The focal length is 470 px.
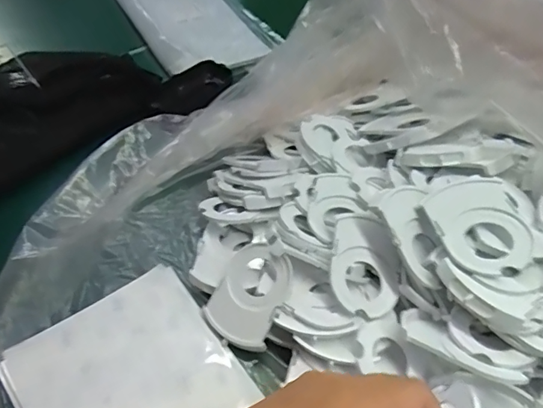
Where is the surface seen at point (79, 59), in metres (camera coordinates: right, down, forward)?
(-0.210, -0.158, 0.509)

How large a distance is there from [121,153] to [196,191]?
0.261 feet

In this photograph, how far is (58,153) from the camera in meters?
0.468

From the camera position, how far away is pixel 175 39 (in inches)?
24.65

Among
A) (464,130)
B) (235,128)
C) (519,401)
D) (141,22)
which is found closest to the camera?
(519,401)

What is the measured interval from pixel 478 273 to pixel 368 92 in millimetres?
267

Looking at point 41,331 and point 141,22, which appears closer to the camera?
point 41,331

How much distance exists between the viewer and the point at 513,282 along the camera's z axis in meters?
0.305

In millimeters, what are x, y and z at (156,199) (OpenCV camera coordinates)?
(-112, -4, 443)

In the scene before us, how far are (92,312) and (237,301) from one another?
0.118 metres

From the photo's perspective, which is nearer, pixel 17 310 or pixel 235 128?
pixel 17 310

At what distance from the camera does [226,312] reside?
349mm

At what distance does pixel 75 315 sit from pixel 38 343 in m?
0.033

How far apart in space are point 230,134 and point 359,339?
0.257m

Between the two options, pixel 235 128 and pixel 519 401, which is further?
pixel 235 128

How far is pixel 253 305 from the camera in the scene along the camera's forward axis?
346 millimetres

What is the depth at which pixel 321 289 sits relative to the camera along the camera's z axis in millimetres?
355

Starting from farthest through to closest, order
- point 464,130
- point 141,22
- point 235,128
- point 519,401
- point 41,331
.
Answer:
point 141,22 → point 235,128 → point 464,130 → point 41,331 → point 519,401

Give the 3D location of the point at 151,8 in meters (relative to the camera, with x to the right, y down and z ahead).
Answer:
(-0.168, -0.271, 0.661)

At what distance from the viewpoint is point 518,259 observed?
307mm

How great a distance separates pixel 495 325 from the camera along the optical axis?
0.295 m

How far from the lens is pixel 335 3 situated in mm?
505

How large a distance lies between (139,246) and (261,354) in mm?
151
